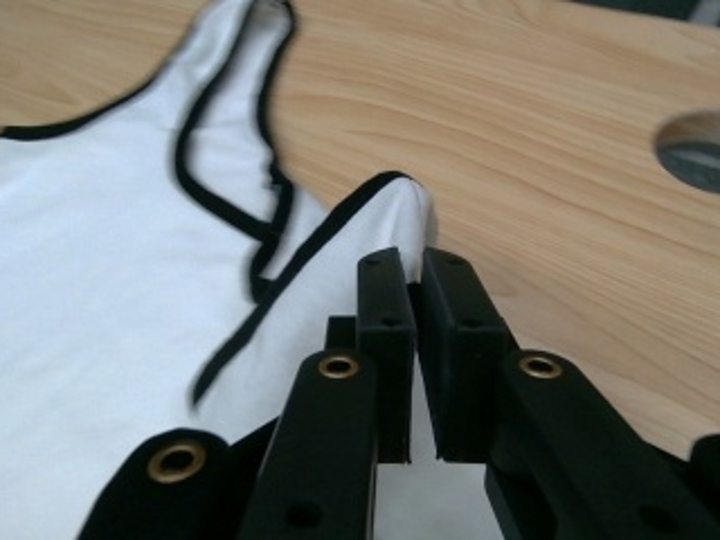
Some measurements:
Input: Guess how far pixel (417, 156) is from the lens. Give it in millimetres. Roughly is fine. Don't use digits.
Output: two hundred twenty-three millimetres
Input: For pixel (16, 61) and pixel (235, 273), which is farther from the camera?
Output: pixel (16, 61)
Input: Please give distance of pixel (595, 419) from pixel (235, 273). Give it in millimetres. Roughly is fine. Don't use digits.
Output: one hundred fifty-nine millimetres
